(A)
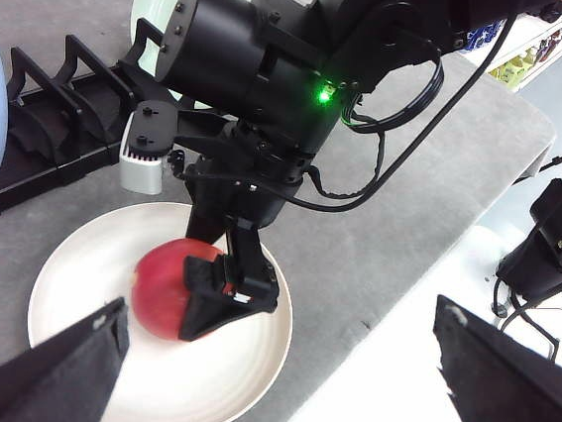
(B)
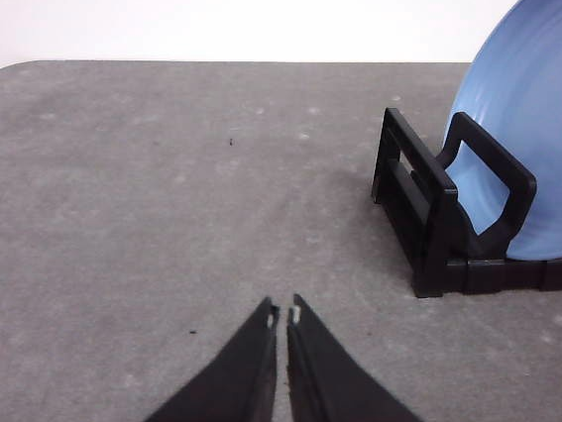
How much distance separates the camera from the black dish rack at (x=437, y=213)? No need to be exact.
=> 25 centimetres.
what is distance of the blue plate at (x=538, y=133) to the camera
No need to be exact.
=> 32 centimetres.
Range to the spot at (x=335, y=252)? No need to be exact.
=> 32 centimetres.
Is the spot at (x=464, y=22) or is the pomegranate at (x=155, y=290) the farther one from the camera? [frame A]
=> The pomegranate at (x=155, y=290).
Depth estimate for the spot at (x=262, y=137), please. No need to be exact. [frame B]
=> 48 centimetres.
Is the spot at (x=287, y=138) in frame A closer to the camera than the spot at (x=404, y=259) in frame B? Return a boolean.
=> True
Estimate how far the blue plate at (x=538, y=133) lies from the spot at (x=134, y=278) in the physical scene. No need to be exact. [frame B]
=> 30 centimetres.
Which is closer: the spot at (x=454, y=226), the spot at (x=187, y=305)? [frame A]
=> The spot at (x=187, y=305).
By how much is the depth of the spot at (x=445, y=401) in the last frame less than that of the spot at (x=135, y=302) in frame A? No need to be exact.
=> 11 centimetres.
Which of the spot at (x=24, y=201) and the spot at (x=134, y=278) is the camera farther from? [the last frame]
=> The spot at (x=24, y=201).
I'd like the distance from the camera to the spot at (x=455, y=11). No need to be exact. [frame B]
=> 66 centimetres.
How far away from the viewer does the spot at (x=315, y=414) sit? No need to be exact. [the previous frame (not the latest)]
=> 37 centimetres.
